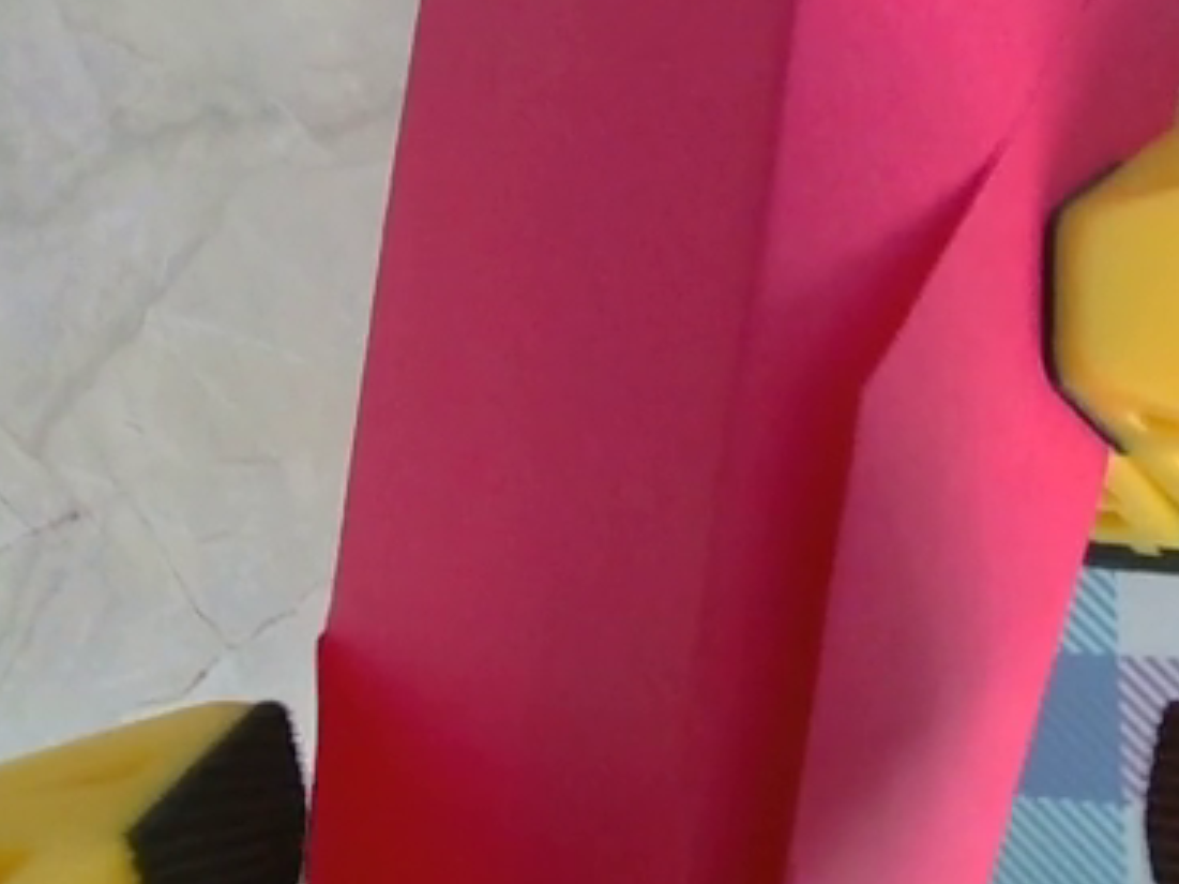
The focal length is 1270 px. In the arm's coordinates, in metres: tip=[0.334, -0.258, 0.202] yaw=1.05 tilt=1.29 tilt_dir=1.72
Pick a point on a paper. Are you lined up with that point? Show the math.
Paper: at (730, 477)
Where the gripper would land, going straight down: (721, 764)
Offset right in the image ≈ -0.010 m
Offset up in the image ≈ 0.021 m
Image right, in the arm's axes = (cos(yaw), sin(yaw)) = (cos(1.05), sin(1.05)) = (0.498, 0.867)
Image up, in the arm's axes = (-sin(yaw), cos(yaw)) = (-0.867, 0.498)
Move = offset right × image right + offset up × image up = -0.010 × (0.498, 0.867) + 0.021 × (-0.867, 0.498) = (-0.023, 0.002) m
Goal = tip + move = (0.334, -0.258) + (-0.023, 0.002) = (0.311, -0.256) m
Distance to move = √((-0.023)² + 0.002²) = 0.023 m
Lined up (within 0.02 m)? 0.023 ≥ 0.02, so no
